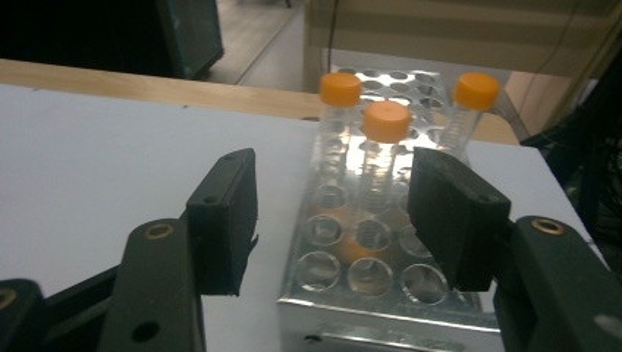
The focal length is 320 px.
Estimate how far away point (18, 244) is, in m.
0.232
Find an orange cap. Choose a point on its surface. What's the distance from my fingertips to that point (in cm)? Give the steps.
Where the fingertips would meet: at (335, 194), depth ~ 11.2 cm
Orange cap: at (478, 87), depth ~ 16.2 cm
Ahead = object depth - fingertip depth = 16.2 - 11.2 = 5.0 cm
Right of the fingertips ~ 7.7 cm
Down from the fingertips ~ -5.2 cm
Total distance = sqrt(ahead**2 + right**2 + down**2) = sqrt(5.0**2 + 7.7**2 + (-5.2)**2) = 10.6 cm
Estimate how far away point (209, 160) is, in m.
0.308
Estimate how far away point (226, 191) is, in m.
0.080
